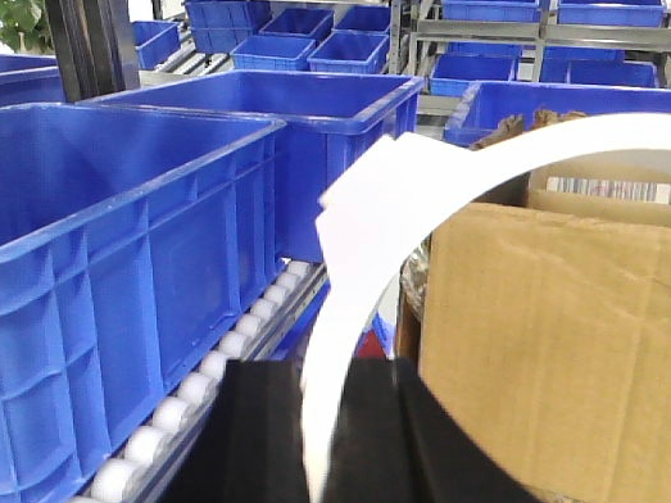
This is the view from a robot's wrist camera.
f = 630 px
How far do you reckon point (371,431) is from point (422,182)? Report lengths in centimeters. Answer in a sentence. The Euclidean distance from point (371,431) to point (422,182) measures 4.6 centimeters.
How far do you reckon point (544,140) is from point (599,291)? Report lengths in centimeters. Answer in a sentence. The Euclidean distance from point (544,140) to point (599,291) measures 23.4 centimeters.
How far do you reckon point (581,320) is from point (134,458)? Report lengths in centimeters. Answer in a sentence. The Euclidean distance from point (581,320) to point (134,458) measures 29.9 centimeters.
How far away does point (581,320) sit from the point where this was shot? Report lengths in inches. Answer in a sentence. Point (581,320) is at a depth of 12.9 inches.
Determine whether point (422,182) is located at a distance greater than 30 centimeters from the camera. No
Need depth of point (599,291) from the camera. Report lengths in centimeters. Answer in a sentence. From the viewpoint of this photo, point (599,291) is 32.0 centimeters away.
